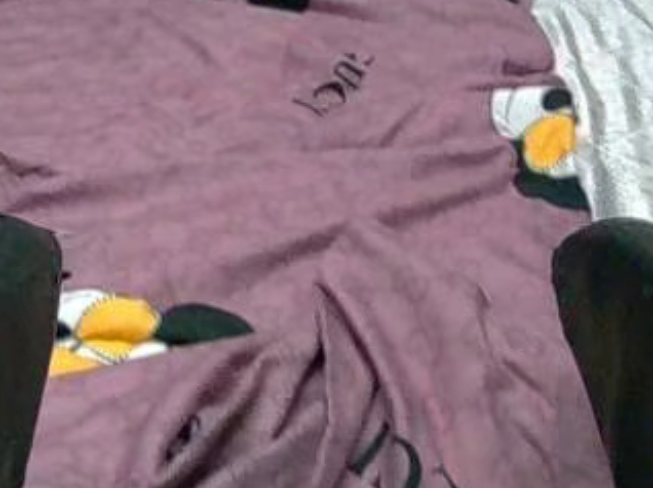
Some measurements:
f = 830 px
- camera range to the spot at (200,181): 19.6 in
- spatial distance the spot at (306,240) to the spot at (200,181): 3.3 in
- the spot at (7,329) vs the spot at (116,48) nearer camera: the spot at (7,329)
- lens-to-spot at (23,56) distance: 25.1 in
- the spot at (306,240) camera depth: 18.1 in
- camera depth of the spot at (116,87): 23.6 in
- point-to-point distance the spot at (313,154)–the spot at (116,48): 8.9 in
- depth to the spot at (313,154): 20.6 in
